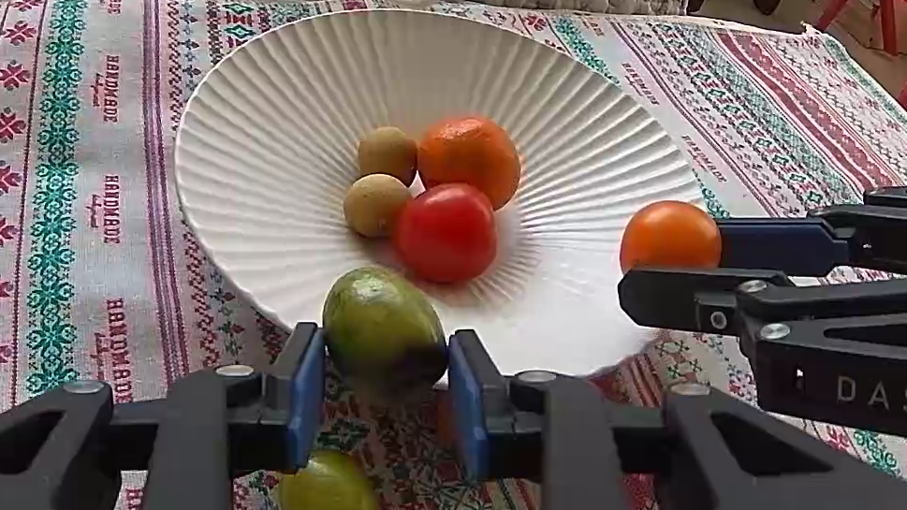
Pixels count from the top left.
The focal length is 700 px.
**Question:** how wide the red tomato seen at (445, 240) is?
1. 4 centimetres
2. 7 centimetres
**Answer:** 1.

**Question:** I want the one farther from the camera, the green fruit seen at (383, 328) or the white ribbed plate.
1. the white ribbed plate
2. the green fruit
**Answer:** 1.

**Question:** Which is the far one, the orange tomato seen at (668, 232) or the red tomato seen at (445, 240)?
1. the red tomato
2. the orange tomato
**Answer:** 1.

